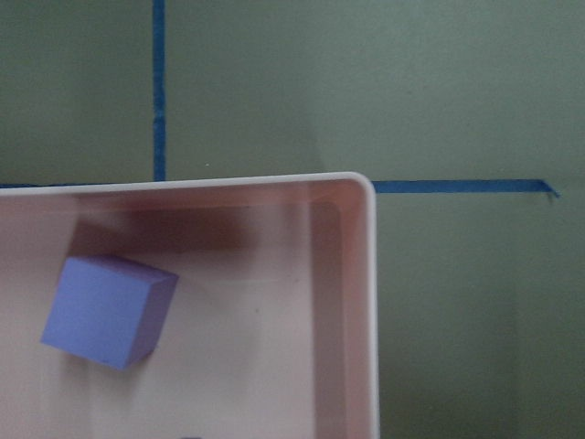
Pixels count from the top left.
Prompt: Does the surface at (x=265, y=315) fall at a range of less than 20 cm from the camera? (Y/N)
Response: N

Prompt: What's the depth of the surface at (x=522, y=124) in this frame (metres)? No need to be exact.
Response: 0.34

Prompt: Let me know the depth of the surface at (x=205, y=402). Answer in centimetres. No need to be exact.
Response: 35

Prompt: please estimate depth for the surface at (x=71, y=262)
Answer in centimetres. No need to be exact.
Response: 29

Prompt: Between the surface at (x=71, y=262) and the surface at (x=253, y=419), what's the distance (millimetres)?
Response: 189

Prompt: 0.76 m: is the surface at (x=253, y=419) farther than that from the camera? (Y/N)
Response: N

